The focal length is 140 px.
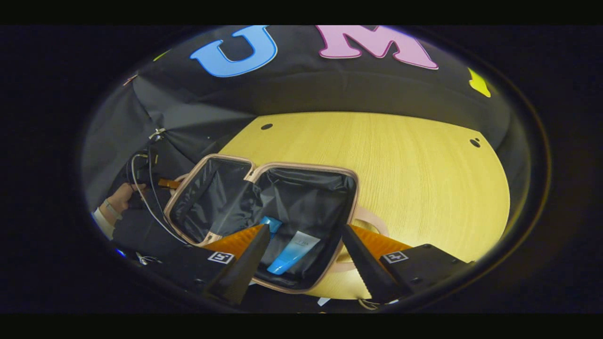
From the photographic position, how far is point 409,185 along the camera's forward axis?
0.270 m

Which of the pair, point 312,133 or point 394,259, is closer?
point 394,259

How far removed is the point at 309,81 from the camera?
0.379m

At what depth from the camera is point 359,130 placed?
0.423 m

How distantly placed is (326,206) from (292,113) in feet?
1.685

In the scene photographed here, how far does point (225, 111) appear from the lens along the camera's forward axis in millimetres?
481

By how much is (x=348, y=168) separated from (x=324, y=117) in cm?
29.6

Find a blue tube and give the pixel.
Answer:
(288,256)

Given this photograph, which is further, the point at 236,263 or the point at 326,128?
the point at 326,128

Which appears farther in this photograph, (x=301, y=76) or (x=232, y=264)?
(x=301, y=76)

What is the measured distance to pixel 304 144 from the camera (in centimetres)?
43.7

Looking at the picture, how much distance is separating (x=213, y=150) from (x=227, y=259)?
73.3 cm

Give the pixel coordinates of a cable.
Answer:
(144, 199)

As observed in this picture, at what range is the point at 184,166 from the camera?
1.793 feet

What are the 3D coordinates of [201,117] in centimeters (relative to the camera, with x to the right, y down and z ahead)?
(-44.0, -31.8, 43.3)

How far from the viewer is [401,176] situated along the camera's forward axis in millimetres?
290

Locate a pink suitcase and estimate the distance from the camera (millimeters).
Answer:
(306,169), 285 millimeters

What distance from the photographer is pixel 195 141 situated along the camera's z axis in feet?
1.672

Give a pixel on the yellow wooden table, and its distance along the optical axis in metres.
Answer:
[400,179], 0.286 metres

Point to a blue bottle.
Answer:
(269, 222)

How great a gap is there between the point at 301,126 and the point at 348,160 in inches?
9.87

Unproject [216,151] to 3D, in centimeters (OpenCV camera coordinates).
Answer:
(-45.1, -17.5, 64.2)
